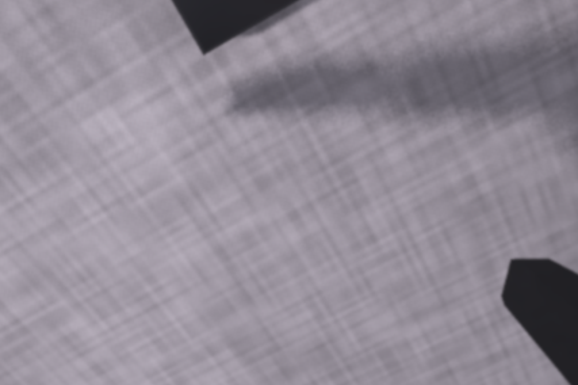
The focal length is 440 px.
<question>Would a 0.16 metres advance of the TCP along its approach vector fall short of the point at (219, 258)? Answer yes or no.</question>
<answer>No.</answer>
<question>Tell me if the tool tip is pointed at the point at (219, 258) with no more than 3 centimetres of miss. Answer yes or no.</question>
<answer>No.</answer>
